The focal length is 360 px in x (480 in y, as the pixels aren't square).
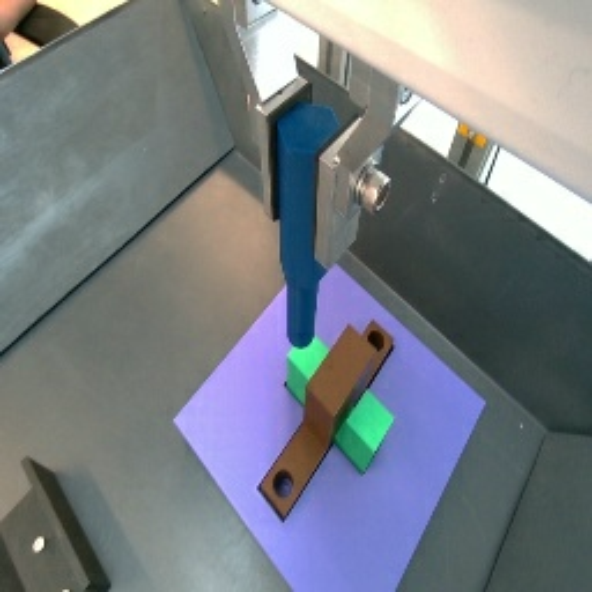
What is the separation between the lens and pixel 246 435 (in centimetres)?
36.0

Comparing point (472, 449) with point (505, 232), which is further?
point (472, 449)

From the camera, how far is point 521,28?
0.055 meters

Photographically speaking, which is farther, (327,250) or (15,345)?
(15,345)

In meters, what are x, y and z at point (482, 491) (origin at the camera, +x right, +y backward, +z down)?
(0.209, -0.388, 0.159)

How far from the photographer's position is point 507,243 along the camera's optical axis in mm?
377

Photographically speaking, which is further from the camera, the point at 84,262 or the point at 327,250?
the point at 84,262

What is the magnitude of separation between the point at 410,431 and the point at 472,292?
6.00 inches

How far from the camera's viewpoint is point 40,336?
0.465 meters

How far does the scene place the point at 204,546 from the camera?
1.202 feet

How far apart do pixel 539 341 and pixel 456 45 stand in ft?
1.352

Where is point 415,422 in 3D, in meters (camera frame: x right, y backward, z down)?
(0.127, -0.365, 0.096)

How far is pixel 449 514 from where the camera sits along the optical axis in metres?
0.378

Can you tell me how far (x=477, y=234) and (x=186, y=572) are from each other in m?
0.405

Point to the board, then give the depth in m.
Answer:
(405, 440), 0.357 m

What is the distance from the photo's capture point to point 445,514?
37.8 centimetres

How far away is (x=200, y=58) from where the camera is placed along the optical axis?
0.572 meters

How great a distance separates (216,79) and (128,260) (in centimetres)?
25.8
